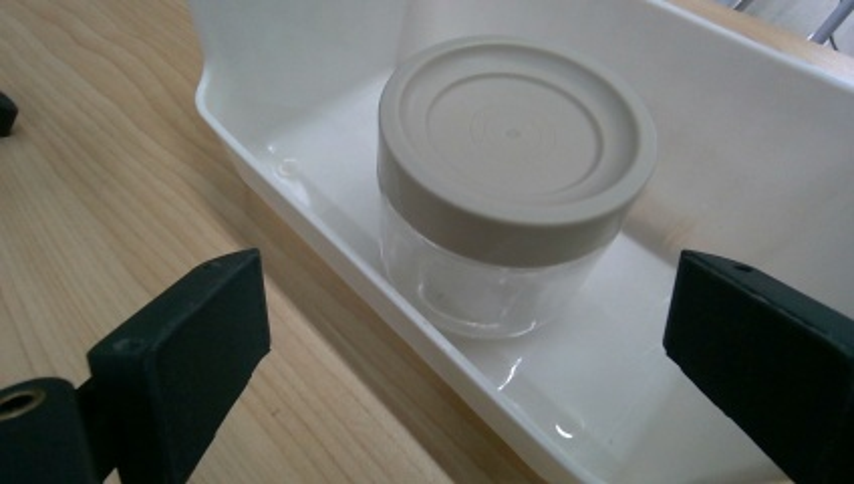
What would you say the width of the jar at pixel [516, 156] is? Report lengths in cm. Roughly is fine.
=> Something like 7 cm.
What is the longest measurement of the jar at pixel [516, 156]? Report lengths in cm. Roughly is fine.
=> That's around 11 cm.
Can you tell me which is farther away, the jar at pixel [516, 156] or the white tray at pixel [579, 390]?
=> The white tray is the farther one.
